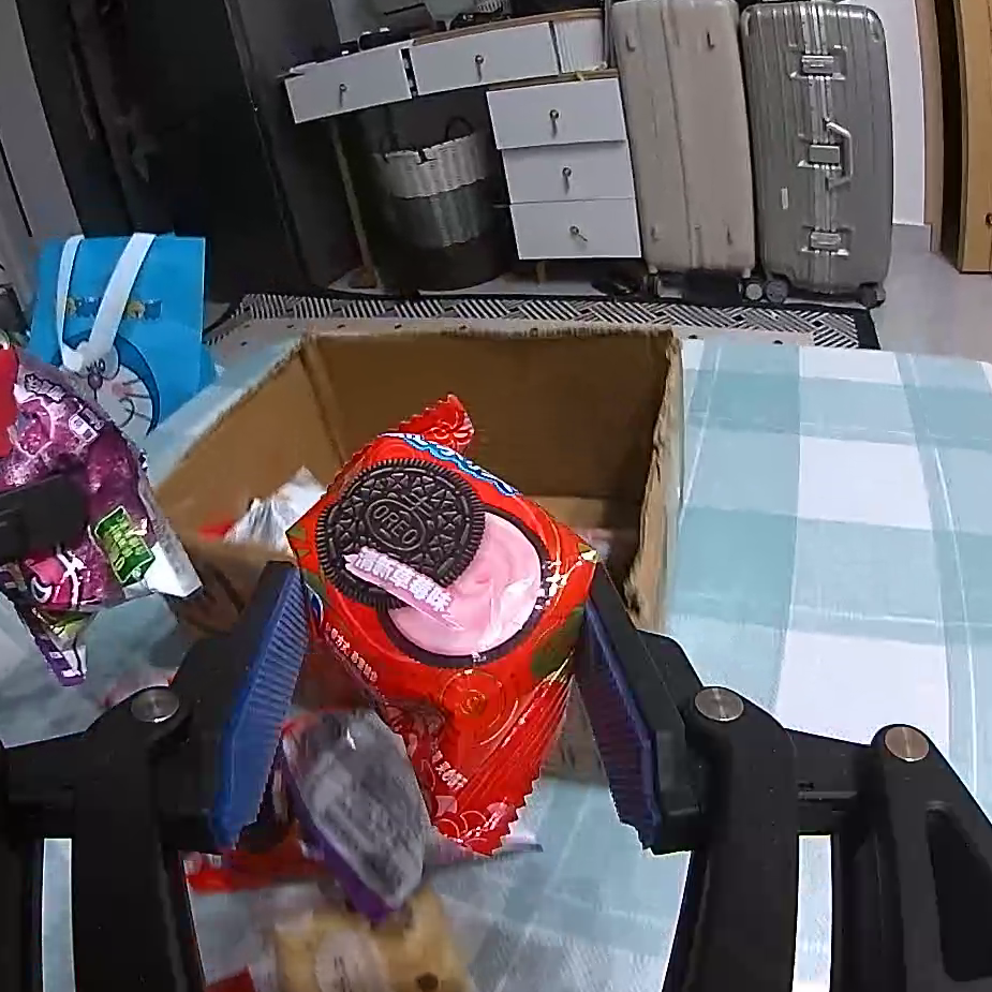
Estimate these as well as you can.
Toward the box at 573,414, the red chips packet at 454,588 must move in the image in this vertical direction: up.
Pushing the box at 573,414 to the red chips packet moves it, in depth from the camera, closer
